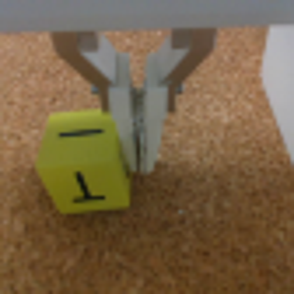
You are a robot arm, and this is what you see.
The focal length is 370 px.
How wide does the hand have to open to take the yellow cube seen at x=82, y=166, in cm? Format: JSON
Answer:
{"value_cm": 3.3}
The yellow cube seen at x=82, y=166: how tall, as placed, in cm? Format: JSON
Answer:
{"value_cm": 4.1}
